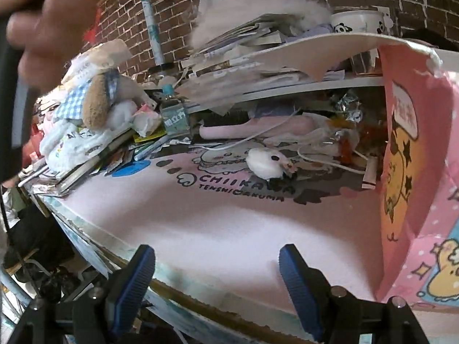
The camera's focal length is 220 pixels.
real length of the small white fluffy toy?
56 millimeters
Length of the straight line joining the pink printed desk mat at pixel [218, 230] and the small white fluffy toy at pixel [267, 163]?
86 millimeters
